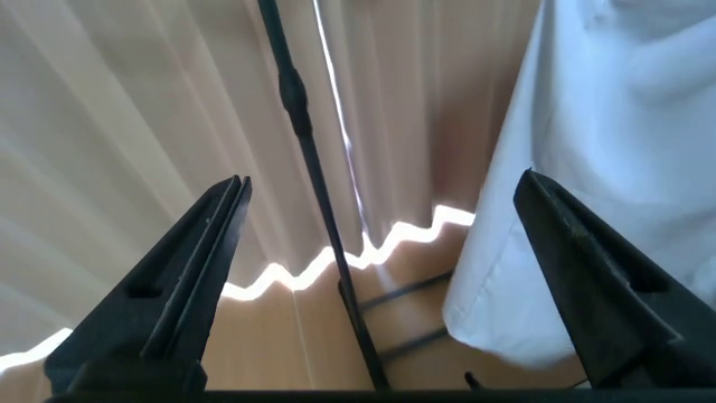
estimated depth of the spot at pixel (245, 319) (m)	1.093
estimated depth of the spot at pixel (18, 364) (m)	1.103
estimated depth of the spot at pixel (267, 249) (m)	1.092
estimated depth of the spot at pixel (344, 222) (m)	1.058
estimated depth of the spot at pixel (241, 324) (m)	1.087
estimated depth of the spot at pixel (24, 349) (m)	1.080
